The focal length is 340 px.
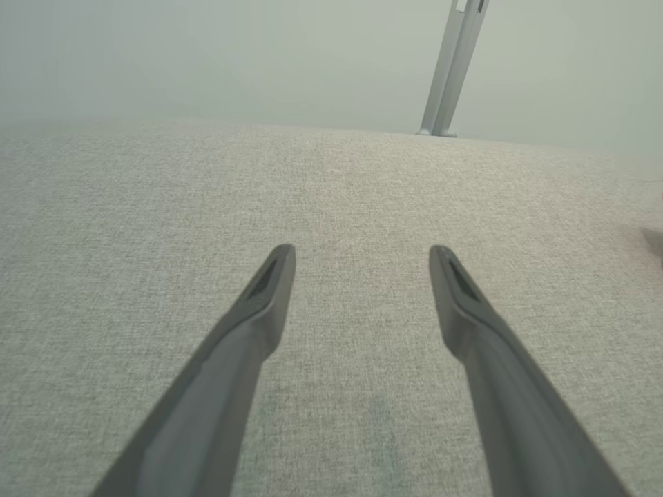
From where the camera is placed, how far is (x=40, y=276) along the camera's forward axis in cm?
17.7

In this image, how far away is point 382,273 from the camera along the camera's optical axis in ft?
0.636

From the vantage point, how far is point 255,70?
0.512 m

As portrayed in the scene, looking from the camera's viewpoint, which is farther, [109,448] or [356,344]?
[356,344]

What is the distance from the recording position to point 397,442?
5.26 inches

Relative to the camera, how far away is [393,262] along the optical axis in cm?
20.0

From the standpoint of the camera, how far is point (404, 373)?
153 millimetres

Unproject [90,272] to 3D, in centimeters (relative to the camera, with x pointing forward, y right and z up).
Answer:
(18.1, -12.5, -1.2)

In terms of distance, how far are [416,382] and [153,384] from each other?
0.364ft

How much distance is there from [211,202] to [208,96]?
0.387 m

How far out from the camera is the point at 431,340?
0.543 feet

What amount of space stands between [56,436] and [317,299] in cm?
11.5

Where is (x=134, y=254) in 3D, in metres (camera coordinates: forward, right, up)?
(0.191, -0.108, -0.003)

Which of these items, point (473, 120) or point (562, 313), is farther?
point (473, 120)

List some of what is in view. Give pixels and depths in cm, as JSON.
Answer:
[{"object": "metal post", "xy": [455, 68], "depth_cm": 54.6}]

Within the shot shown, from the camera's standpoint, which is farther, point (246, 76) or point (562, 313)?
point (246, 76)

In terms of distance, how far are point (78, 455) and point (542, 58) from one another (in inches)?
29.94

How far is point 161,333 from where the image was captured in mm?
158
